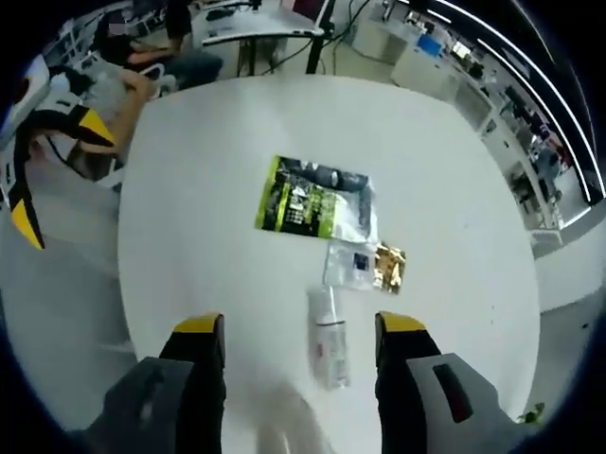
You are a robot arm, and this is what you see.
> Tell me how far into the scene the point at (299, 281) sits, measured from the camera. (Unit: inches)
8.9
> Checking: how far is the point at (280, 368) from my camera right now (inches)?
7.3
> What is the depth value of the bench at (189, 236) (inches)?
8.7
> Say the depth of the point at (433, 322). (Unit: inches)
9.1
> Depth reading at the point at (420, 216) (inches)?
11.6
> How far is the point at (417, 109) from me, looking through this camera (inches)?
17.9
